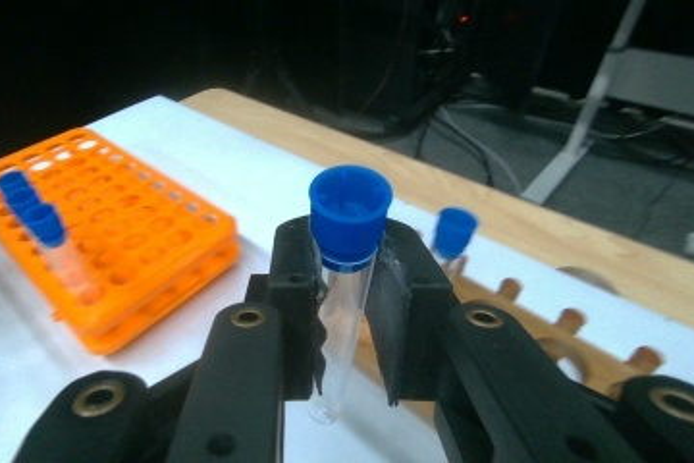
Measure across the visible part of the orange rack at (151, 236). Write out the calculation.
Actual size: about 12.3 cm
Edges: (27, 276), (155, 172)
Apparent size = sqrt((155 - 27)^2 + (276 - 172)^2) = 165 px
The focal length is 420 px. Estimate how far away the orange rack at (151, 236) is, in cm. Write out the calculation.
Depth = focal length * actual size / apparent size = 420 * 12.3 / 165 = 31.3 cm
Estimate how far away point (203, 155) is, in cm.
46.5
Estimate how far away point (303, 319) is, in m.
0.08
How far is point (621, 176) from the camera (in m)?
1.43
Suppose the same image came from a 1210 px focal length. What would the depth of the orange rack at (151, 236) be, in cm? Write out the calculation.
Depth = focal length * actual size / apparent size = 1210 * 12.3 / 165 = 90.2 cm
